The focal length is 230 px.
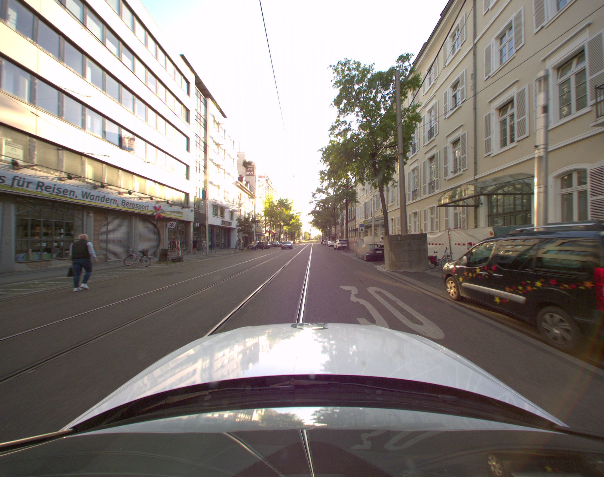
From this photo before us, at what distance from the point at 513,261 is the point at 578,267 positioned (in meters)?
0.93

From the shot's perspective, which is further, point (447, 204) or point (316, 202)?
point (316, 202)

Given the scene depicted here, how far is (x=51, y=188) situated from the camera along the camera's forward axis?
38.6 ft

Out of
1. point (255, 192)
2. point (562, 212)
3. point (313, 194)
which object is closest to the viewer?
point (562, 212)

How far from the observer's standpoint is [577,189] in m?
7.99

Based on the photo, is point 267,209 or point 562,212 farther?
point 267,209

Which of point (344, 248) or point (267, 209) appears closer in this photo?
point (344, 248)

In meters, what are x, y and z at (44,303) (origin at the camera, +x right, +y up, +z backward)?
(-6.51, -1.63, -5.61)

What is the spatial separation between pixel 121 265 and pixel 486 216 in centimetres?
2089

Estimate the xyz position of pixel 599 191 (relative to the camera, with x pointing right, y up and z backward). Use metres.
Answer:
(9.27, 1.41, -7.14)

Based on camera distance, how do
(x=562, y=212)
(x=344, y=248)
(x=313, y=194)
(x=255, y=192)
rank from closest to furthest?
(x=562, y=212), (x=344, y=248), (x=313, y=194), (x=255, y=192)

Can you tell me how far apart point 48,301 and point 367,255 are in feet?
51.5

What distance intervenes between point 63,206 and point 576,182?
85.0 ft

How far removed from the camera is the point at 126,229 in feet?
68.2

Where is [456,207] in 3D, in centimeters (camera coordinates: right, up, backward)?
(985, 189, -1477)

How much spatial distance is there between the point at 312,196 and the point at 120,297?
147 ft

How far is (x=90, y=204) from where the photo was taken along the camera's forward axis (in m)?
13.9

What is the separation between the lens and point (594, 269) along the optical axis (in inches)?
115

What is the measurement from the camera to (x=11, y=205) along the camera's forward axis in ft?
34.8

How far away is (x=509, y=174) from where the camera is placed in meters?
10.2

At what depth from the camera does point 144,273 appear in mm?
10780

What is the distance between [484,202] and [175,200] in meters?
26.2

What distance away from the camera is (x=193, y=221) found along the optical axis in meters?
26.2
